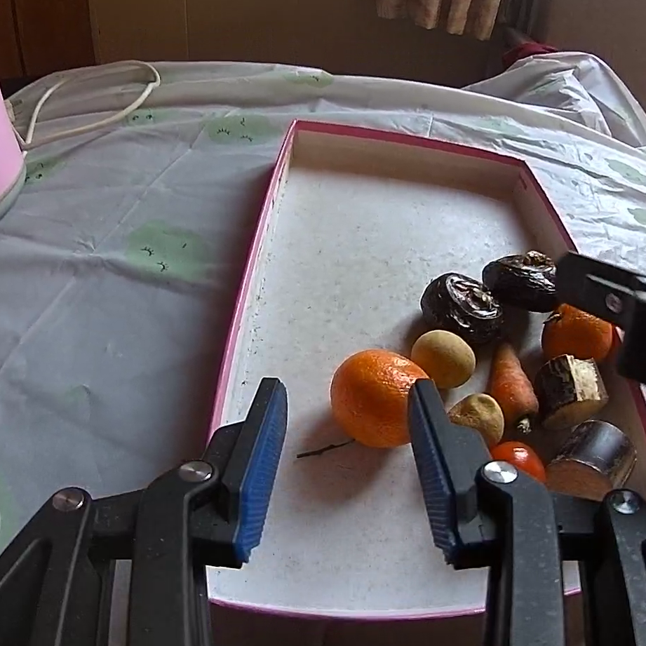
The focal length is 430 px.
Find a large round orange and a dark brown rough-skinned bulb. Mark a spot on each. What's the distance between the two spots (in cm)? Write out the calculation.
Large round orange: pixel (373, 381), depth ≈ 15.1 cm
Dark brown rough-skinned bulb: pixel (459, 306), depth ≈ 19.8 cm
Difference across the image ≈ 4.9 cm
Depth difference = 19.8 − 15.1 = 4.7 cm
Total distance = √(difference across the image² + depth difference²) = √(4.9² + 4.7²) = 6.8 cm
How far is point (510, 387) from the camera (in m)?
0.176
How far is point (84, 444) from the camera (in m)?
0.149
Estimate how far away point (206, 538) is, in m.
0.063
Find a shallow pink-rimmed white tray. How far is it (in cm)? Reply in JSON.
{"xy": [369, 214], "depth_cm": 27.8}
